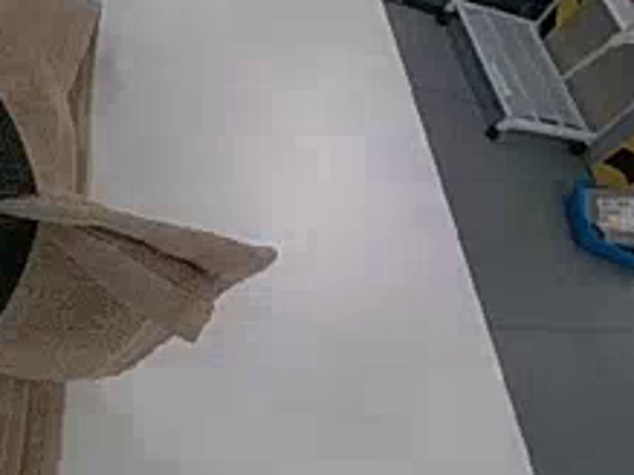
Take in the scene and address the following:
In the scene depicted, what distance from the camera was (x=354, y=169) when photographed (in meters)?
0.484

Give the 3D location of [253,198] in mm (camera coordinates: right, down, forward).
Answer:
(-45, -27, 428)

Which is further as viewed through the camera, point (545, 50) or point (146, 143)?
point (545, 50)

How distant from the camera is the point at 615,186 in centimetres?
219.9

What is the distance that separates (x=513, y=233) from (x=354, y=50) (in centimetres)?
142.7

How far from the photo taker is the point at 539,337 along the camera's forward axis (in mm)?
1715

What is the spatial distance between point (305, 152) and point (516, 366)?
131.1cm

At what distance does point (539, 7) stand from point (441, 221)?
232.7 centimetres

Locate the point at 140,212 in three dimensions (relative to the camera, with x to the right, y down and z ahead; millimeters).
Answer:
(-110, -15, 382)

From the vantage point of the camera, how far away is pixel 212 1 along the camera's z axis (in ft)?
1.659

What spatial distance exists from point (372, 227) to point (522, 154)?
176.1cm

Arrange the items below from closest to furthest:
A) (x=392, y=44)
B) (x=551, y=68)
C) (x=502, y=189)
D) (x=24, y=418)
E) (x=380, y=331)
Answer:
1. (x=24, y=418)
2. (x=380, y=331)
3. (x=392, y=44)
4. (x=502, y=189)
5. (x=551, y=68)

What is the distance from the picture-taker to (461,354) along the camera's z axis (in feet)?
1.453

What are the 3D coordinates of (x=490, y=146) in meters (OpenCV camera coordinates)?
(0.539, -0.290, 2.037)

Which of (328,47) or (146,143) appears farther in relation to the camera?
(328,47)

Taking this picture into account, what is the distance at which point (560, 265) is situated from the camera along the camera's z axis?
190.8 cm

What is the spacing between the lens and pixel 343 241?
0.444 meters

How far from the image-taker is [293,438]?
359 mm

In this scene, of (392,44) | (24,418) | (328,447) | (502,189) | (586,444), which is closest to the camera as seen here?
(24,418)

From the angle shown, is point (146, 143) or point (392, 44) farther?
point (392, 44)

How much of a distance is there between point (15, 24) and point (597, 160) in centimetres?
214.3

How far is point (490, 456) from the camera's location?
0.414 meters

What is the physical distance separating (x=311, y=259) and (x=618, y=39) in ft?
5.352
